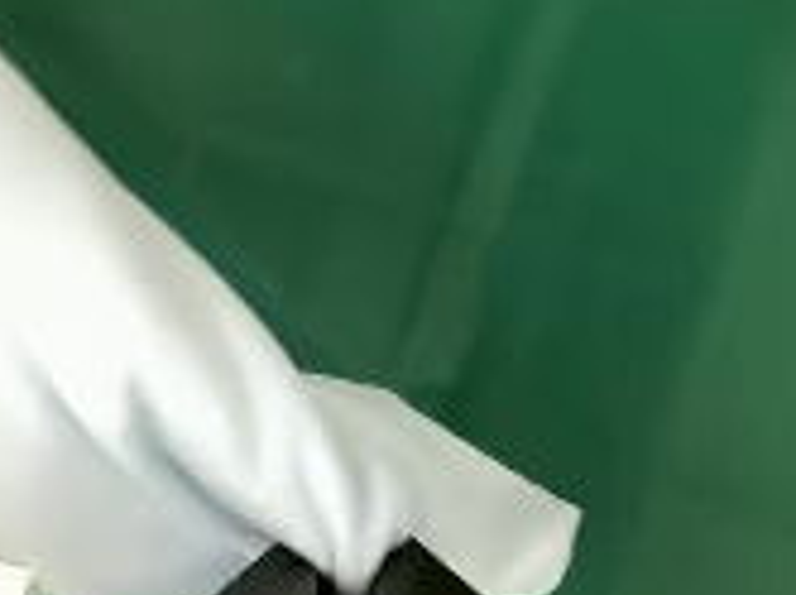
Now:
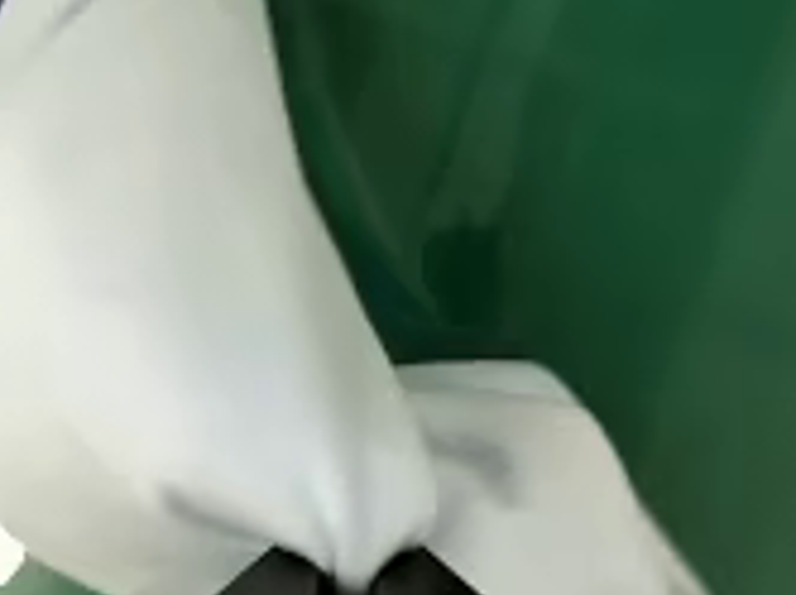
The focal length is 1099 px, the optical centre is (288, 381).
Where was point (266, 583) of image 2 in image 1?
on the gripper
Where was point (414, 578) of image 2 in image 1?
on the gripper
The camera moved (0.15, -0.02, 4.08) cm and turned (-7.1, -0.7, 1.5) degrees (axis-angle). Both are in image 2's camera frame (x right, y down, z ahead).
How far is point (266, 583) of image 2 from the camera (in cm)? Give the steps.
Match in image 1: it moves with the camera, so can't triangulate
Estimated depth: about 14.0 cm
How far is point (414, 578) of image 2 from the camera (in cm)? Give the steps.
Match in image 1: it moves with the camera, so can't triangulate
Estimated depth: about 14.4 cm
